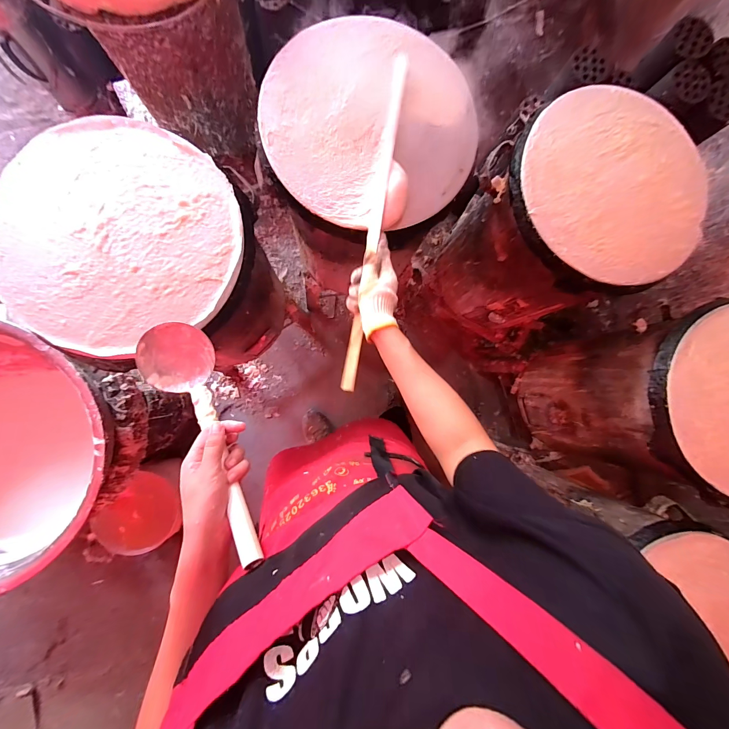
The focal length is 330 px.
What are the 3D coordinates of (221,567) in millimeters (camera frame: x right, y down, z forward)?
(-144, 203, 327)

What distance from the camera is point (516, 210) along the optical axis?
23.74 inches

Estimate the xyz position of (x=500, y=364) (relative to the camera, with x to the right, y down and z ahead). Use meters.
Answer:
(0.541, -0.001, 1.294)

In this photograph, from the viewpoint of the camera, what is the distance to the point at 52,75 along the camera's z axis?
126.8cm

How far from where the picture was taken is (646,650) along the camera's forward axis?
150 millimetres

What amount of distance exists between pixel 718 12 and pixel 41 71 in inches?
94.98

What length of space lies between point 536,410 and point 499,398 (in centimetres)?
42.5

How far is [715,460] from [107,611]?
2.050 meters

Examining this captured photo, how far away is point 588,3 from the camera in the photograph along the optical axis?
1.474 m

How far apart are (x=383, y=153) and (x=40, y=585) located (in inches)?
78.19

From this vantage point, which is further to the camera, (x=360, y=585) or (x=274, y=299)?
(x=274, y=299)

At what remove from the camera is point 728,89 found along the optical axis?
0.771 m

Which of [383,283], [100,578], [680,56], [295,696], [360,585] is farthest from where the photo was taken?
[100,578]

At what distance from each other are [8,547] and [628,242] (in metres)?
1.419

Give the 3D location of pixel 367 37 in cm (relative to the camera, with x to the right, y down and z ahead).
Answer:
(0.4, -55.9, 55.7)

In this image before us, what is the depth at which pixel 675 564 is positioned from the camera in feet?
2.020

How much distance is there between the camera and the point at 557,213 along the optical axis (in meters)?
0.586

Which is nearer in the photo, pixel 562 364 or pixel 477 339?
pixel 562 364

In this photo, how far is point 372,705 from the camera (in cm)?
17.7

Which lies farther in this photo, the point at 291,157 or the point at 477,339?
the point at 477,339

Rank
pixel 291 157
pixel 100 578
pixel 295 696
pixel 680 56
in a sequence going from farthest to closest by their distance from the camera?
pixel 100 578
pixel 680 56
pixel 291 157
pixel 295 696

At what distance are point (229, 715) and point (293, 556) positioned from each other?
0.110 metres

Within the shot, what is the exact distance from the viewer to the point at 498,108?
1604 mm
